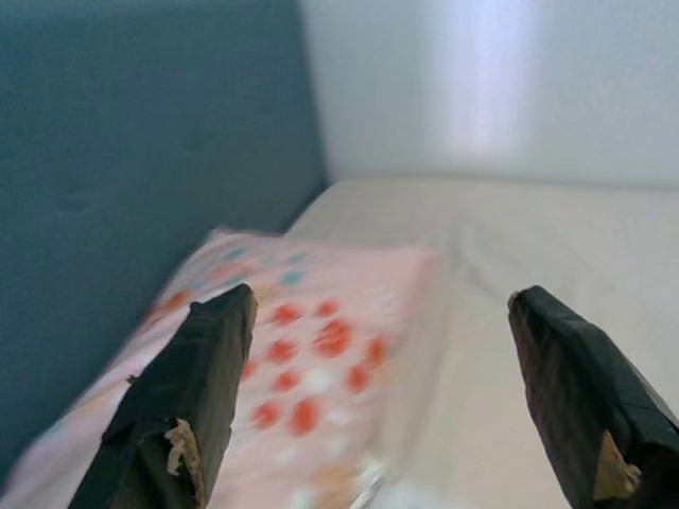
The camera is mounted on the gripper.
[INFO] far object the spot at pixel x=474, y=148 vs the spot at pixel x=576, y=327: the spot at pixel x=474, y=148
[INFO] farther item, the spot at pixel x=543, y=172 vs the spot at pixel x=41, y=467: the spot at pixel x=543, y=172
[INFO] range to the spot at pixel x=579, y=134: 85.4 centimeters
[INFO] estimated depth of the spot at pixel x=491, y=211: 83.7 centimeters
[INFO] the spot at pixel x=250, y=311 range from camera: 10.3 centimeters
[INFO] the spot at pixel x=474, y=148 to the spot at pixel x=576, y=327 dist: 91.6 centimeters
